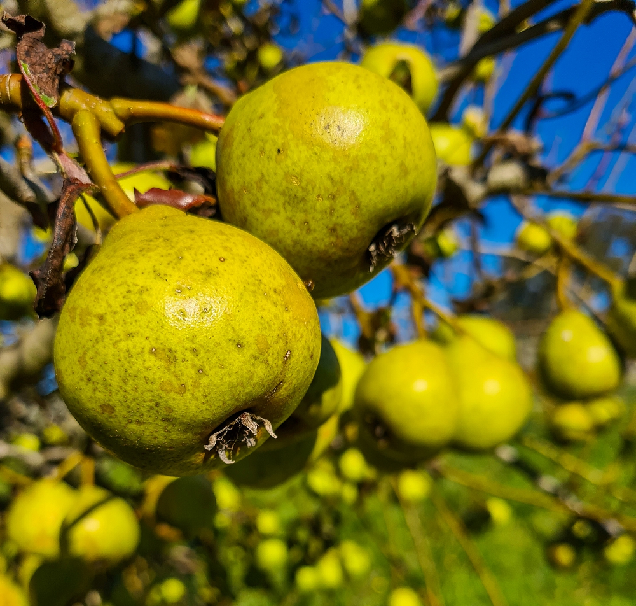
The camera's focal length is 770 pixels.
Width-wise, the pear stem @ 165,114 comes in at 0.4 centimetres.
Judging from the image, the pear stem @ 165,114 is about 3.0 centimetres long.
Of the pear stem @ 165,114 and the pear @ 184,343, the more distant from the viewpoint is the pear stem.
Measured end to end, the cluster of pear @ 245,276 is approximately 10.5 centimetres.
